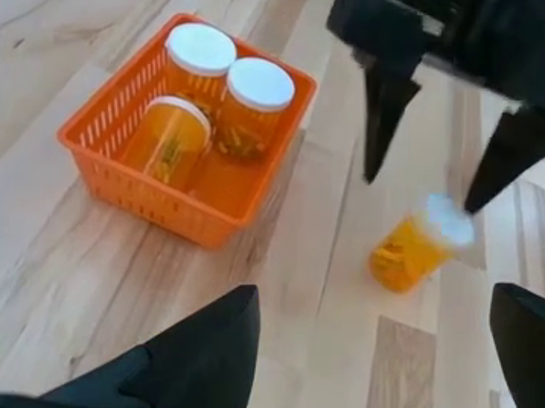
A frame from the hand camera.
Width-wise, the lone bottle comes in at 1.6 inches.
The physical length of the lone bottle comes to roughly 3.1 inches.
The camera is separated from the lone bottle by 12.7 inches.
